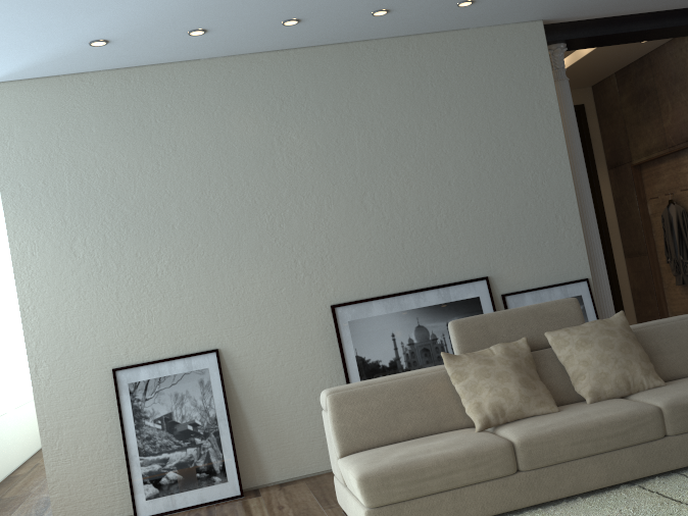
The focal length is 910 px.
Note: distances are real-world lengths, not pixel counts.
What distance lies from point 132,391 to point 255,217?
4.68 feet

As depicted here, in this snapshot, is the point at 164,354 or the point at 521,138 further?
the point at 521,138

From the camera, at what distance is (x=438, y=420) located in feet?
15.6

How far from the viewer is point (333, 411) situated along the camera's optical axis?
4776 mm

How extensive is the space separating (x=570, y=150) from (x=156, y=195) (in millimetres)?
3294

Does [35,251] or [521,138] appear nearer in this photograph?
[35,251]

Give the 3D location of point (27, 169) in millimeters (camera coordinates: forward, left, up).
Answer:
(6161, 2098, 588)

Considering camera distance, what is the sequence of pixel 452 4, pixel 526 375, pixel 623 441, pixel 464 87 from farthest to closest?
pixel 464 87 → pixel 452 4 → pixel 526 375 → pixel 623 441

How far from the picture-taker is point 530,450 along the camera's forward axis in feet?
14.1

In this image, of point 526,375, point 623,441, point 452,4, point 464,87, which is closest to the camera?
point 623,441

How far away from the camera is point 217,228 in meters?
6.33

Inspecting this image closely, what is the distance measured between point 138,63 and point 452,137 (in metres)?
2.28

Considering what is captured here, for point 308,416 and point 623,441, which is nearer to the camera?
point 623,441

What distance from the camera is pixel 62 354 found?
6.12 metres

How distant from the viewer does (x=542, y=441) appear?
4.31 metres

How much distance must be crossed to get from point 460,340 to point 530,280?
72.2 inches

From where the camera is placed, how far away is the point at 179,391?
6.17 metres

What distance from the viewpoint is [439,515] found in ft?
13.8

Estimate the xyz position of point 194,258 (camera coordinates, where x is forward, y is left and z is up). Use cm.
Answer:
(629, 102, 0)

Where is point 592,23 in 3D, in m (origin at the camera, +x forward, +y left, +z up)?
(7.20, -2.02, 1.90)

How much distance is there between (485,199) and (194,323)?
2279mm

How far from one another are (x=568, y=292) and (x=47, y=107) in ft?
12.8

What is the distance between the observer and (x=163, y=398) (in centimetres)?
614
